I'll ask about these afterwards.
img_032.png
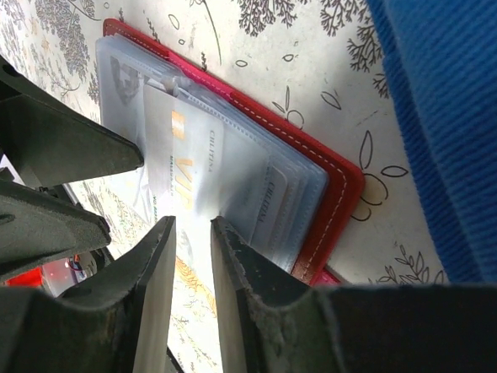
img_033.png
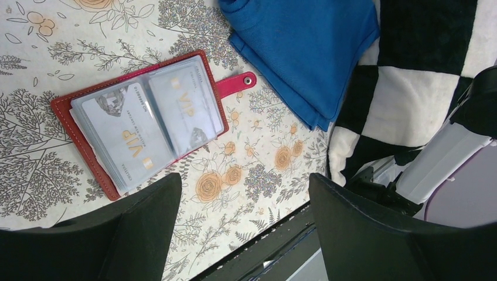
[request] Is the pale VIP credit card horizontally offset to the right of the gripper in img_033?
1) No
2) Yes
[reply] 1)
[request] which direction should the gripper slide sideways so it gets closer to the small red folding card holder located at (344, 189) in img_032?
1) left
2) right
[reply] 2)
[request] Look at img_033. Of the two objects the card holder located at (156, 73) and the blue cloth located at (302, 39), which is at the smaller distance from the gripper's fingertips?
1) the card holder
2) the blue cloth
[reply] 1)
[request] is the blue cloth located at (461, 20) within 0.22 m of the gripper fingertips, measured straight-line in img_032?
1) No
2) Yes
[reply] 2)
